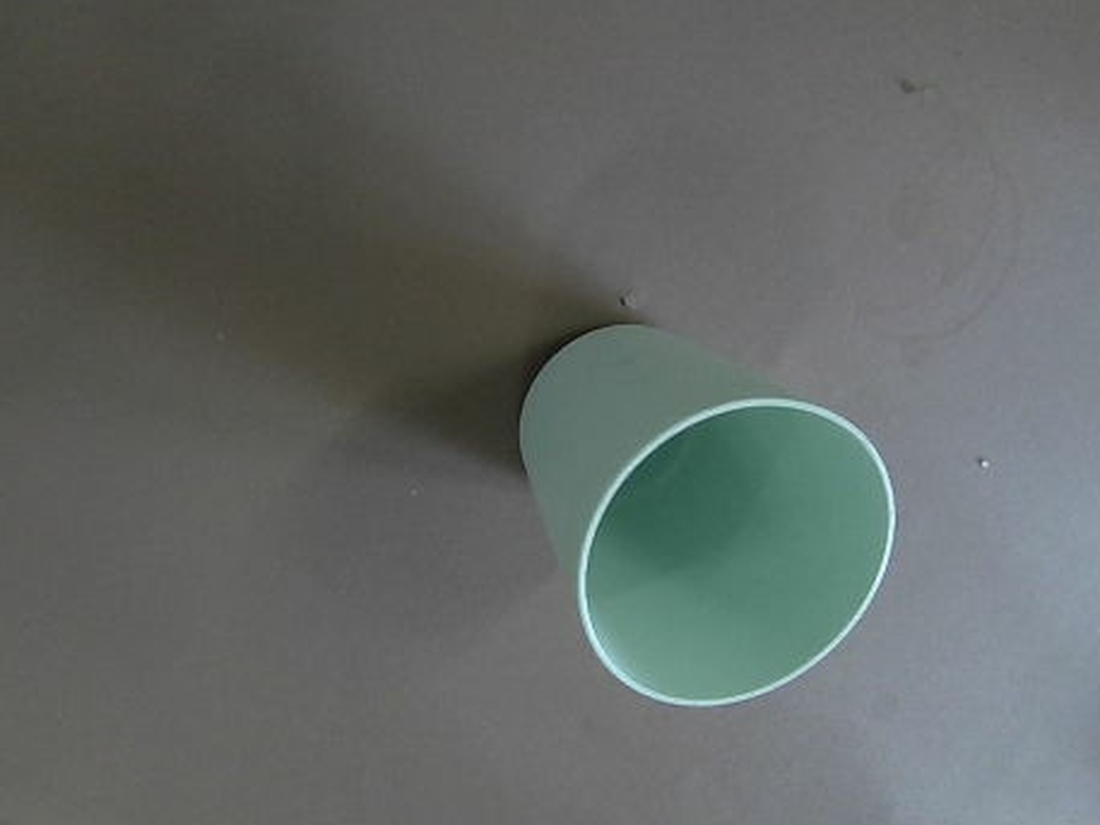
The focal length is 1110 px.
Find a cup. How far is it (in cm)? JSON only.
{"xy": [716, 508], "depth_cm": 30.7}
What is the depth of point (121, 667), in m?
0.304
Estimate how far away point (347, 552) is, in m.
0.309
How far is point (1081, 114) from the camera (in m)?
0.318
